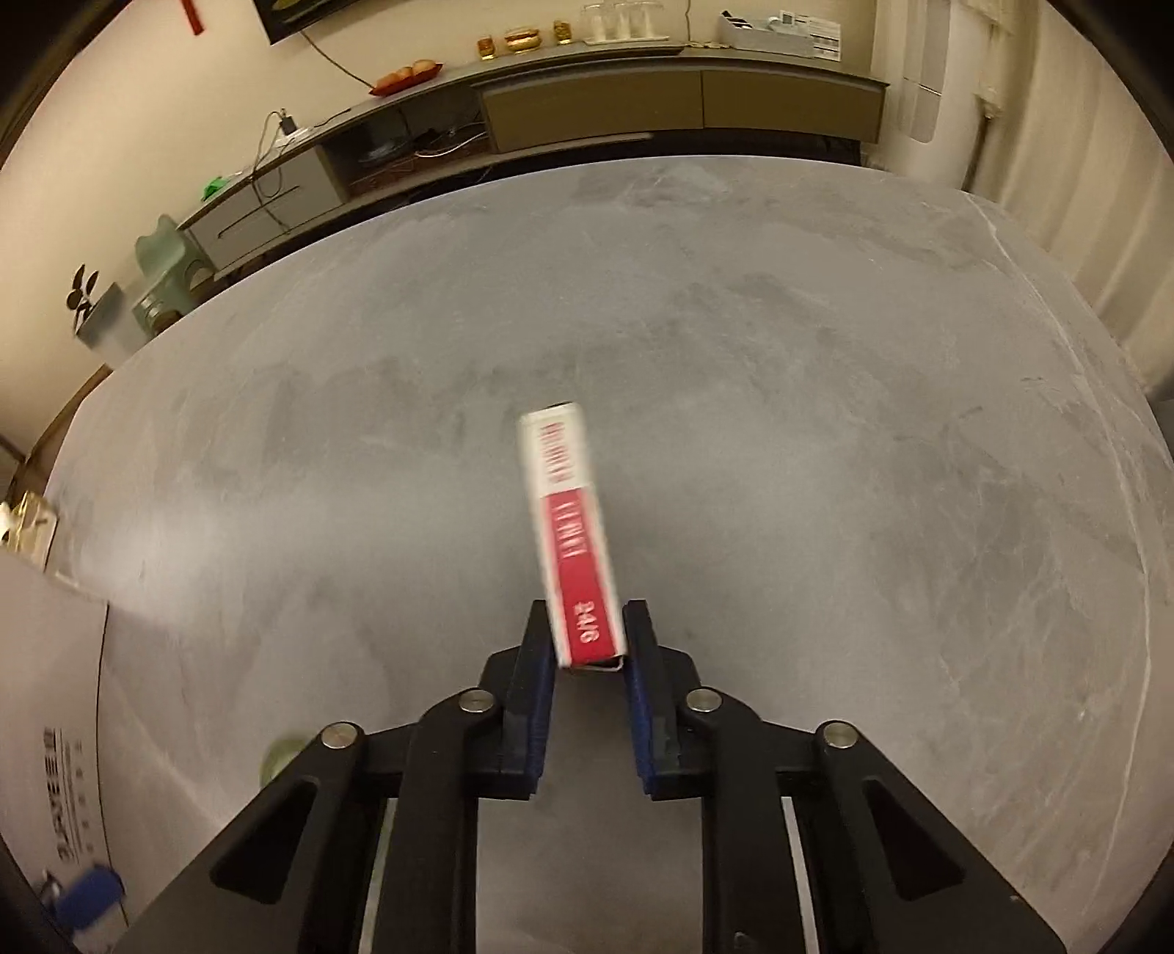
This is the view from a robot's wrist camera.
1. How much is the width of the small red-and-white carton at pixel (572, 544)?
16 mm.
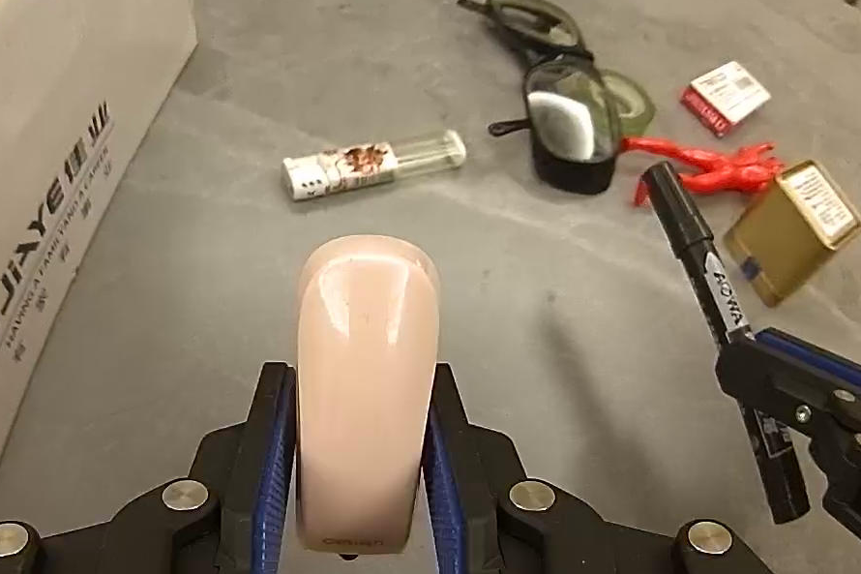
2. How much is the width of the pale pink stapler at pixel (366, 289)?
22 mm.
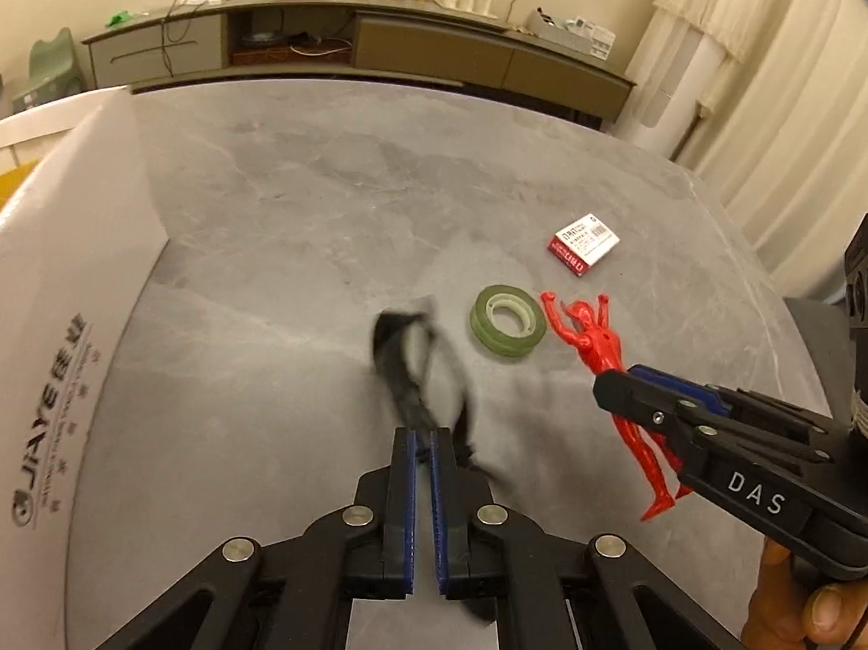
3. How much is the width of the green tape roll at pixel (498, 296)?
46 mm.
